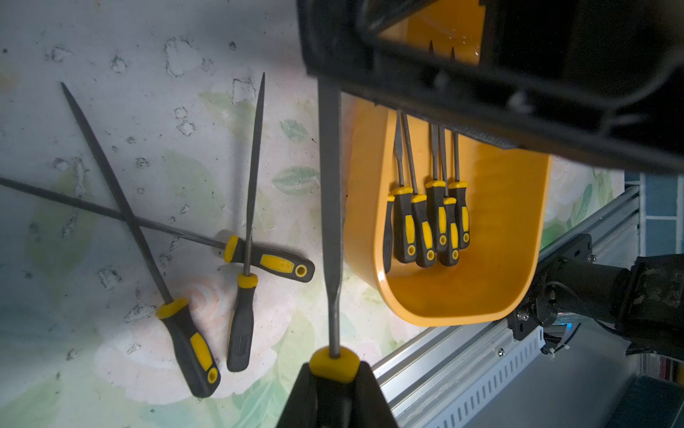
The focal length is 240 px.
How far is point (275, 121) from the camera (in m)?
0.163
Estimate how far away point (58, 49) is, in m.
0.118
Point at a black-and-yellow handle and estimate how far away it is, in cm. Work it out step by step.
Location: (193, 355)
Edge pixels: (170, 303), (210, 395)
Size in the image = sqrt((210 - 170)**2 + (395 - 303)**2) = 100 px
True size ~ 5.8 cm
Distance from the camera = focal length * true size / size in the image = 240 * 5.8 / 100 = 13.9 cm
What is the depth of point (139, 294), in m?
0.140
